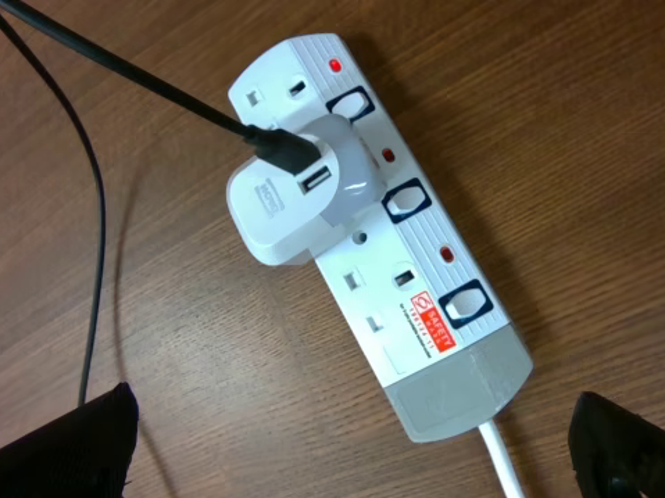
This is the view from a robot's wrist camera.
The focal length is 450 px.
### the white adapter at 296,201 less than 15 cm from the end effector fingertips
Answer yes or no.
Yes

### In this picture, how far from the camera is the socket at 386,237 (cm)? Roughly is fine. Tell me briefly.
Estimated at 21 cm.

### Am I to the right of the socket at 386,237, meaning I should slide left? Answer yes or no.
No

